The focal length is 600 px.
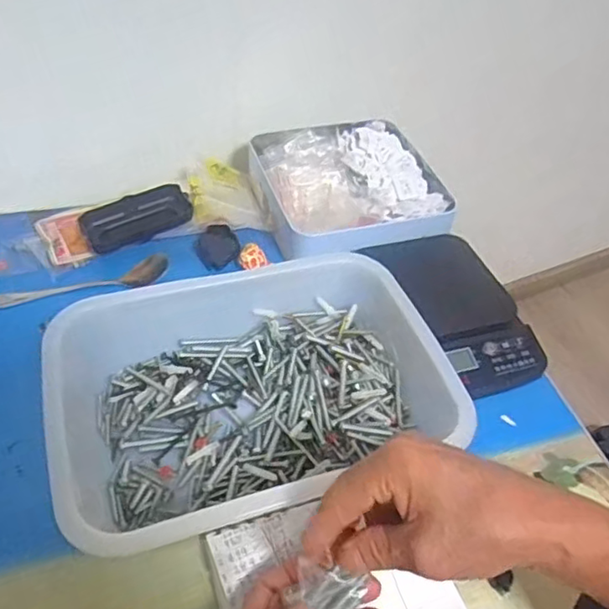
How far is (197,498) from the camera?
1.421ft

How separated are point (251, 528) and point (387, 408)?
0.478 ft

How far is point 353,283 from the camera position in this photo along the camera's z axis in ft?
1.766

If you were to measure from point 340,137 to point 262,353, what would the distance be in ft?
1.048

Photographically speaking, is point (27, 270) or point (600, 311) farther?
point (600, 311)

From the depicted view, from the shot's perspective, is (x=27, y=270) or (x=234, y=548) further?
(x=27, y=270)

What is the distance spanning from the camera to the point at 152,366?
50.7 cm

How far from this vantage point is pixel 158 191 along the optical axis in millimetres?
637

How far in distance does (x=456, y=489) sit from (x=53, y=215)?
504 mm

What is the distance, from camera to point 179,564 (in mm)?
408

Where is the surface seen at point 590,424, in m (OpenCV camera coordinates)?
(0.550, 0.230, 1.172)

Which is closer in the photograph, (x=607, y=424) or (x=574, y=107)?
(x=607, y=424)

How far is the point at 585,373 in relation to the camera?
1250mm

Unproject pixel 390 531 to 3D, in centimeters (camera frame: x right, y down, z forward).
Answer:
(4.6, 12.2, 32.8)

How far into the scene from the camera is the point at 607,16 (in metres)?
1.312

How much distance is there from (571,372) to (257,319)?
0.948 meters

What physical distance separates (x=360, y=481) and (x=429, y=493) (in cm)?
3.7

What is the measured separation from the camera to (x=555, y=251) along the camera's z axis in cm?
143.4

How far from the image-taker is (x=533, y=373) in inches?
21.39

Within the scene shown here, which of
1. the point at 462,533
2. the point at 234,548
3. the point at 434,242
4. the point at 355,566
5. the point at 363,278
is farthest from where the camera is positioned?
the point at 434,242

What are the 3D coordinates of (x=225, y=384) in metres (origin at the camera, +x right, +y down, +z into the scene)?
(-0.067, 0.067, 0.504)

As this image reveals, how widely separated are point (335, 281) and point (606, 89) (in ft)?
3.743

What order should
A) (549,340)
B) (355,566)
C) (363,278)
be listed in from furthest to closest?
(549,340), (363,278), (355,566)
